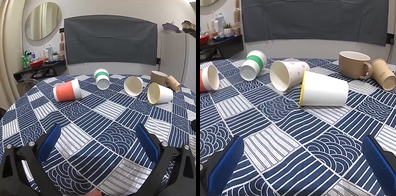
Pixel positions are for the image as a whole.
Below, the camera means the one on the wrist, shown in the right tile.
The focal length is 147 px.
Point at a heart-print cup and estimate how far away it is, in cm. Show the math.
Pixel: (288, 75)
Opposite edges: (289, 88), (290, 61)
Apparent span = sqrt((290 - 289)**2 + (88 - 61)**2) = 27 px
True span ~ 6.6 cm
Depth = focal length * true span / apparent span = 147 * 6.6 / 27 = 35.9 cm
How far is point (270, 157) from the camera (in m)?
0.193
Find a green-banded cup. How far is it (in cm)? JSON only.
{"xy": [253, 65], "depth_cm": 40.1}
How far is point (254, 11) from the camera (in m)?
0.977
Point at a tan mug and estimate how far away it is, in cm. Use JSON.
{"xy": [354, 64], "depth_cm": 39.2}
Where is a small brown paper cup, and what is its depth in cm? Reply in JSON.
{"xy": [384, 77], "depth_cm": 35.0}
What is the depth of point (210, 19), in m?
0.991
